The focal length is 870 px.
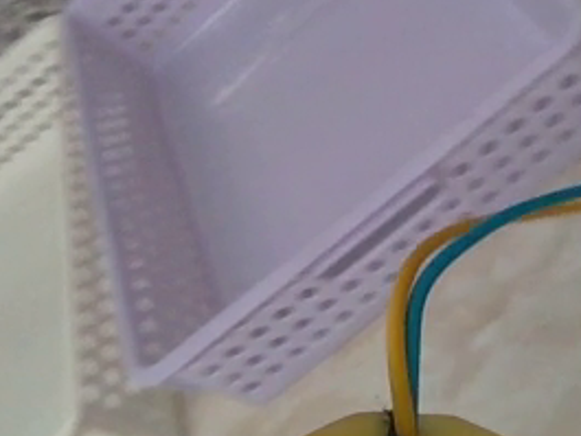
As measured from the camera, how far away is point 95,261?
1.588ft

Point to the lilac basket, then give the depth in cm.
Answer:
(334, 84), 52.6 cm

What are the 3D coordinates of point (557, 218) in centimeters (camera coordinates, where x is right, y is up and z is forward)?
(12.4, 0.0, 39.0)

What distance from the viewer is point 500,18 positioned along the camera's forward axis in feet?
1.52

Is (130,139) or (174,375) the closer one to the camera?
(174,375)

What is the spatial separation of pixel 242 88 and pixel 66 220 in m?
0.16

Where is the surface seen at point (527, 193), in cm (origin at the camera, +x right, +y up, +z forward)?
(11.2, 1.1, 39.9)

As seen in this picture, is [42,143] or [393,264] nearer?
[393,264]

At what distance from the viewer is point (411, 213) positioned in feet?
1.23

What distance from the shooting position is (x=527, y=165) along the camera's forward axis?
0.38 meters

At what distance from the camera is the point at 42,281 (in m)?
0.62

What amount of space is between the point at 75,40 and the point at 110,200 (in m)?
0.17

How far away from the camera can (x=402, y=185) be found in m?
0.35

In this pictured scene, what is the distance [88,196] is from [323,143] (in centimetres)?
13.7

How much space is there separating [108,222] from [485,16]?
0.23 metres

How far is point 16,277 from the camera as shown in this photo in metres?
0.65

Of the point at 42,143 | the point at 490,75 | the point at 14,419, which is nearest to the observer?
the point at 490,75

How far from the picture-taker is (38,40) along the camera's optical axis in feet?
2.06
